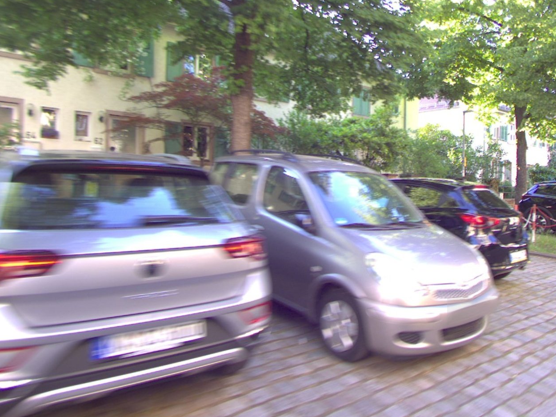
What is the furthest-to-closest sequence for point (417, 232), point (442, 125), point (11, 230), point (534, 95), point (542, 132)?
point (442, 125)
point (542, 132)
point (534, 95)
point (417, 232)
point (11, 230)

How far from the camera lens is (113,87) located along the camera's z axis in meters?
15.1

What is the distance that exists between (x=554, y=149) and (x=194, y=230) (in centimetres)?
3980

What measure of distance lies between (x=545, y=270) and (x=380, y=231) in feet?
16.5

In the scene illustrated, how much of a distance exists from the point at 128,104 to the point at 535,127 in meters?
15.5

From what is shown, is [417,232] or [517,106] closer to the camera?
[417,232]

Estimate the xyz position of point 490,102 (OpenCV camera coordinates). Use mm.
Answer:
(10845, -5204, 21441)

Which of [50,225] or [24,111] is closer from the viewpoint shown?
[50,225]

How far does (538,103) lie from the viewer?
11.3 meters

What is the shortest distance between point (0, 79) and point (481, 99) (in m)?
19.9

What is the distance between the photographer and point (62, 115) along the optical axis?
14293 millimetres

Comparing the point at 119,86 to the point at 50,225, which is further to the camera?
the point at 119,86

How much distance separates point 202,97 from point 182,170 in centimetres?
1132

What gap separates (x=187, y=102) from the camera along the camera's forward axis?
46.2 ft

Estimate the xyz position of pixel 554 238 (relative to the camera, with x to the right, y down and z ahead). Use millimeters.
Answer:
(6735, 705, 10201)

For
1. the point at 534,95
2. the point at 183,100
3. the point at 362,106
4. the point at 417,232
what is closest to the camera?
the point at 417,232

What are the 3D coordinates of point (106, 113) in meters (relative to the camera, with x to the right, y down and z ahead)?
(-5.56, -3.03, 14.99)

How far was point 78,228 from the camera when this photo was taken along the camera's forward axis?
2299 mm

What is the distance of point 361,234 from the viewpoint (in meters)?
3.65

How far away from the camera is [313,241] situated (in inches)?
155

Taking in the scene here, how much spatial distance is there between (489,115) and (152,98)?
53.8 ft

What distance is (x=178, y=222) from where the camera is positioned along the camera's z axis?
2.55m

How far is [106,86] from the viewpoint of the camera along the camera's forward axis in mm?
14954
